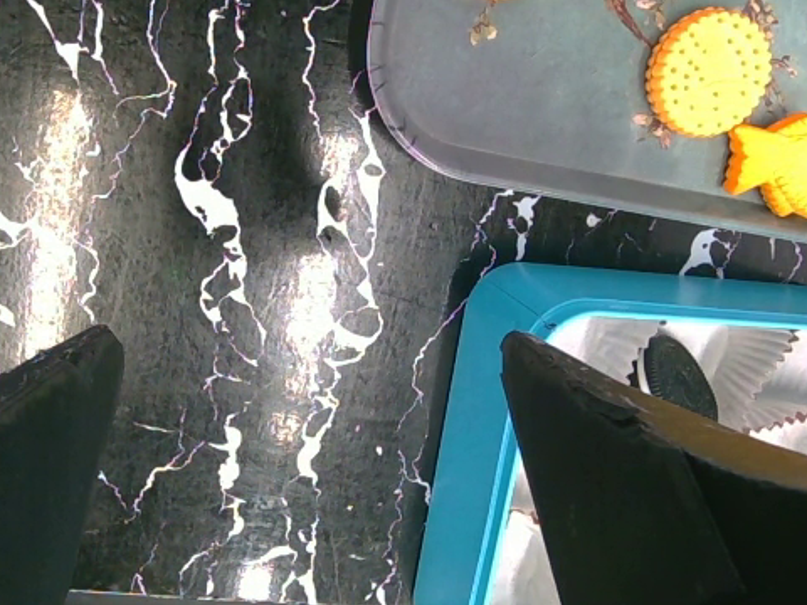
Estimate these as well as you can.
Query: What is the remaining forward travel for the fingers to reach the blue box at 473,437, in m? No need to be exact. Digits only.
Result: 0.03
Query: quick check: the blue box at 473,437 left or right of the tool tip
Result: right
